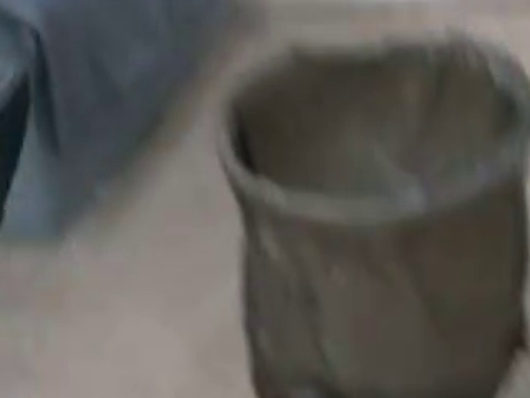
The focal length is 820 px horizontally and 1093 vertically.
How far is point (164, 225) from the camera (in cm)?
105.7
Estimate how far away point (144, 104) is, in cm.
122.3
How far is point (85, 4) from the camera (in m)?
1.03
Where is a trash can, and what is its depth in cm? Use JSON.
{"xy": [385, 274], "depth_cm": 53.5}
